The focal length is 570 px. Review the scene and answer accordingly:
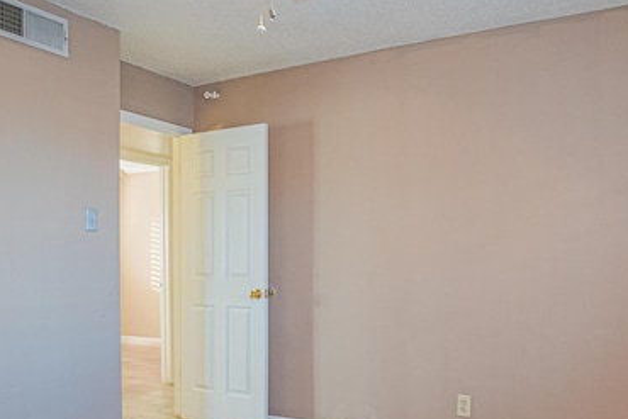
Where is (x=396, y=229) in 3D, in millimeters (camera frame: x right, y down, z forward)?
(515, 128, 3494)

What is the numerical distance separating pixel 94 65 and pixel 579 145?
8.82 feet

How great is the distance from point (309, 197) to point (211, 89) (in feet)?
3.98

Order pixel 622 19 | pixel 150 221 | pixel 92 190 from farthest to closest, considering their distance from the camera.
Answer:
pixel 150 221 → pixel 92 190 → pixel 622 19

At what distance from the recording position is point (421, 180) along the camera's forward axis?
135 inches

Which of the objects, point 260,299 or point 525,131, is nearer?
point 525,131

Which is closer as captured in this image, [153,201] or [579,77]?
[579,77]

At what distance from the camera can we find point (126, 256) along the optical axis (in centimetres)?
815

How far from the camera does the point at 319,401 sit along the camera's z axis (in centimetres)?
370

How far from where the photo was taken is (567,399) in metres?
2.83

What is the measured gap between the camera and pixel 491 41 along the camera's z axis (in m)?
3.24

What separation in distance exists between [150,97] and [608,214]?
10.1ft

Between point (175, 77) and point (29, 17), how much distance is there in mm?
1304

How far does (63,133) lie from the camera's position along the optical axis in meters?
3.24

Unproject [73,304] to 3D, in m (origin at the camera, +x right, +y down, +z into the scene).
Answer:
(-1.26, 0.52, 3.20)

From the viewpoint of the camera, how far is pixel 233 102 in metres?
4.32

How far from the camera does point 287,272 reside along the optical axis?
3922 millimetres

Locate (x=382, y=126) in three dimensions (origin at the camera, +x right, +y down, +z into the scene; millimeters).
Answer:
(439, -513, 3594)

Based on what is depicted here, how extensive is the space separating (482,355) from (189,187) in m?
2.38

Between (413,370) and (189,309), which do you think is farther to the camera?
(189,309)

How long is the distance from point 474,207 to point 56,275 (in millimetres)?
2274

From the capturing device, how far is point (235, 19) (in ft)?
10.9

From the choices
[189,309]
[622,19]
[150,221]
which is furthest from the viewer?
[150,221]
